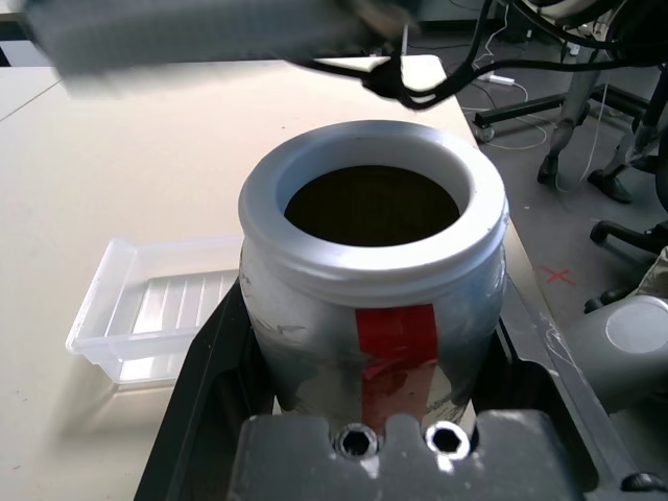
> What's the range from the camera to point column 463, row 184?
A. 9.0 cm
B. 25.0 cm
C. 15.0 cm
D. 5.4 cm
A
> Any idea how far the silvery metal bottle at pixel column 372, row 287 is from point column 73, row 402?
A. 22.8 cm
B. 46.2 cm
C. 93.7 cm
A
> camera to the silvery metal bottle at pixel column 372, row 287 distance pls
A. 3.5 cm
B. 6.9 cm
B
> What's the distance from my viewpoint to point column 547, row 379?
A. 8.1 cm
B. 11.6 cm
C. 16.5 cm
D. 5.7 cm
A
